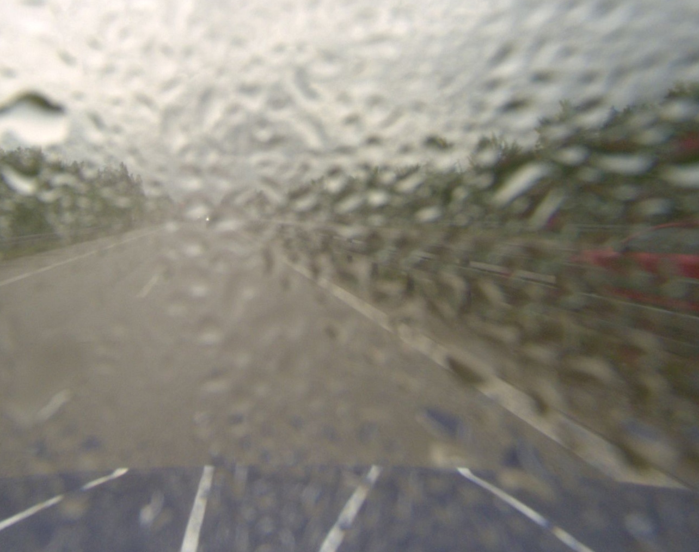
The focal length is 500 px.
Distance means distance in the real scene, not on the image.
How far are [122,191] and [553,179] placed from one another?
45463mm

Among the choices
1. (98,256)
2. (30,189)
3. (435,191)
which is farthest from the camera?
(435,191)

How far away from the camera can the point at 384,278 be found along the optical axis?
1221 cm

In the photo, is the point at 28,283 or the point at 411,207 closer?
the point at 28,283

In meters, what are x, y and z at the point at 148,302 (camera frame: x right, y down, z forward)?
(-3.65, 0.53, 8.51)

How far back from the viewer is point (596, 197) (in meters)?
28.7

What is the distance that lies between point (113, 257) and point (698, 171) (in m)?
22.7

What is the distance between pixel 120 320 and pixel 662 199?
25.3 metres

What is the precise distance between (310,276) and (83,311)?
5.72 m

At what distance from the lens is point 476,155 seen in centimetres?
3698

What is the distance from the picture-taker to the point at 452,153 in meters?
43.6

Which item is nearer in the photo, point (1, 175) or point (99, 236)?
point (1, 175)

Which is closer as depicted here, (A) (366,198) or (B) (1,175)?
(B) (1,175)

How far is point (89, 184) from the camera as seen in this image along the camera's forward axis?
4418 centimetres

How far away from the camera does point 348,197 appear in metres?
69.1

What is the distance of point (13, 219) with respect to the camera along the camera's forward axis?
72.4ft

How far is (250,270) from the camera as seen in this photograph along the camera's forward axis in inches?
523

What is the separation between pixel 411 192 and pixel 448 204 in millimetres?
9161

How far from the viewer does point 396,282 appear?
11893 mm

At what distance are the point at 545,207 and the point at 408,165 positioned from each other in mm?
18978

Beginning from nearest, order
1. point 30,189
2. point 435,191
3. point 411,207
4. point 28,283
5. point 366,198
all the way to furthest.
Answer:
point 28,283 → point 30,189 → point 435,191 → point 411,207 → point 366,198

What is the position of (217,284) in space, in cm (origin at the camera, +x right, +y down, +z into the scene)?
(-282, 22, 1026)

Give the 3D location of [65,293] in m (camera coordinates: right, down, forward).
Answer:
(-5.96, 0.45, 9.42)
